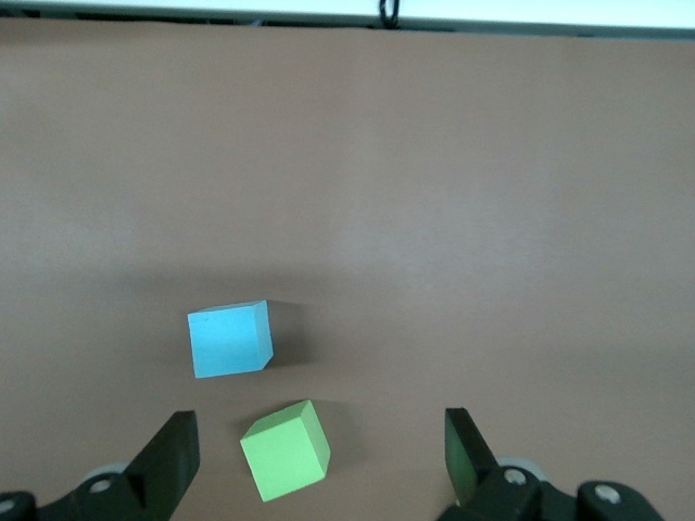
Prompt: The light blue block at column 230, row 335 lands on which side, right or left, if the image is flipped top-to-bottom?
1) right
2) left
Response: 2

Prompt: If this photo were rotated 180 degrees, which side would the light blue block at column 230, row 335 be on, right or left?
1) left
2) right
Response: 2

